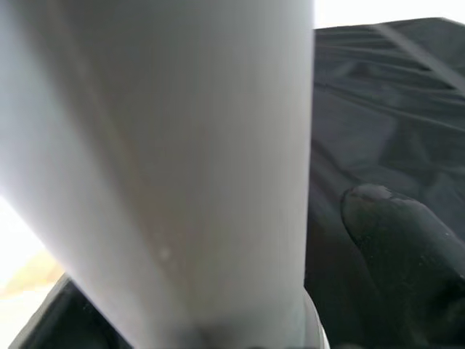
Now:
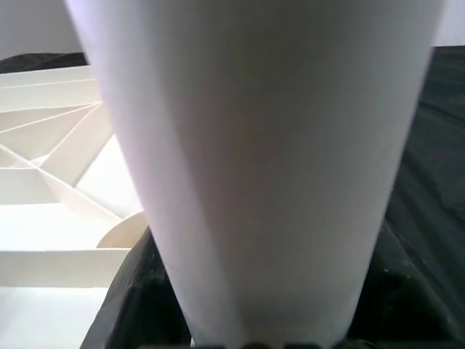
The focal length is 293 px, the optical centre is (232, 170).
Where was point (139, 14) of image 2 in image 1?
out of view
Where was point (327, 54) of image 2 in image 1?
out of view
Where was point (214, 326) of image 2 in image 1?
out of view
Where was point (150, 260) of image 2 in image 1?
on the gripper
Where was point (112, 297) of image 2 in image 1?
on the gripper
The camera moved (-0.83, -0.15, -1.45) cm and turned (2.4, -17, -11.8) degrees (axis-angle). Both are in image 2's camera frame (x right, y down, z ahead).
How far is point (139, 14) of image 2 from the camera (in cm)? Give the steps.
Match in image 1: out of view, so can't triangulate
Depth by eye ≈ 3.9 cm
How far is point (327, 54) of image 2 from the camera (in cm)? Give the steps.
Match in image 1: out of view, so can't triangulate
Depth by eye ≈ 4.0 cm
